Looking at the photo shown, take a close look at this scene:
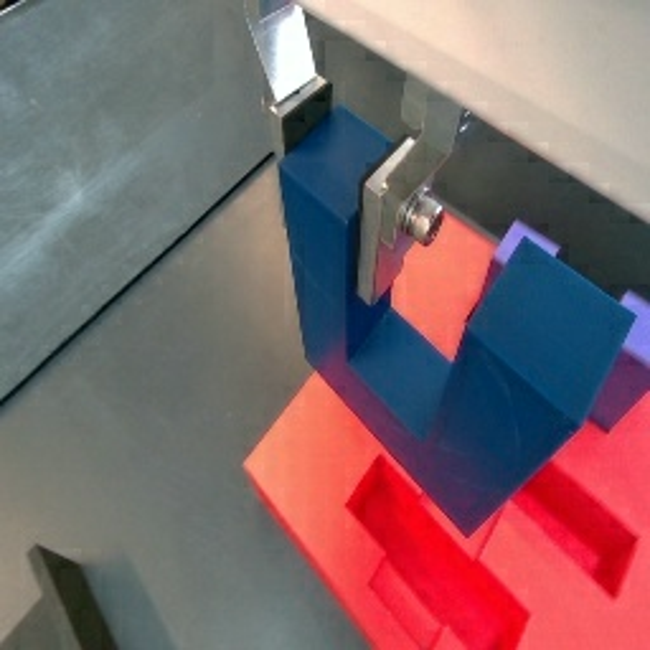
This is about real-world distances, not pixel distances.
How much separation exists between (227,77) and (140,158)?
0.402 ft

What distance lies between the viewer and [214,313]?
38.1cm

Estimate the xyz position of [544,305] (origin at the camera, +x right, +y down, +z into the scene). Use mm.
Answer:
(60, -4, 103)

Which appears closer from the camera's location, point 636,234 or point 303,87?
point 303,87

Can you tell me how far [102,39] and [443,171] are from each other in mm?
360

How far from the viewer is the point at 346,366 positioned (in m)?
0.180

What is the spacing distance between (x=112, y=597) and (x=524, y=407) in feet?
0.977

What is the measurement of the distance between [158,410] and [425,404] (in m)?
0.255

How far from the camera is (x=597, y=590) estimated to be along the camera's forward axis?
214 millimetres

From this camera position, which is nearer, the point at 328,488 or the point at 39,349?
the point at 328,488

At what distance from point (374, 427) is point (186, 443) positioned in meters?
0.192

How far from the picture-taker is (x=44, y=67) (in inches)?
14.55

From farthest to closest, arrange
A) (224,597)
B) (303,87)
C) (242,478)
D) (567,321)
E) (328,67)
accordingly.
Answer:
(328,67), (242,478), (224,597), (303,87), (567,321)

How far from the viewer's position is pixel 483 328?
10.3cm

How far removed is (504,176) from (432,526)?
0.260 metres

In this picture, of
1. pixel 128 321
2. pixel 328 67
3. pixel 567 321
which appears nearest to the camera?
pixel 567 321

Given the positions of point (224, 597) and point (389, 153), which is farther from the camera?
point (224, 597)

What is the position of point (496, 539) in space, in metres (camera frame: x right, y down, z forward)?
(0.104, 0.094, 0.229)

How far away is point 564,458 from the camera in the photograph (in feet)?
0.810

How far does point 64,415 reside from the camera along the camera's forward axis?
13.61 inches

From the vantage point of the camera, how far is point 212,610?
0.893 feet

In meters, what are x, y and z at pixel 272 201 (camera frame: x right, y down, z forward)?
(-0.050, -0.103, 0.441)

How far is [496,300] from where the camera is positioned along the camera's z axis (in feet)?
0.344
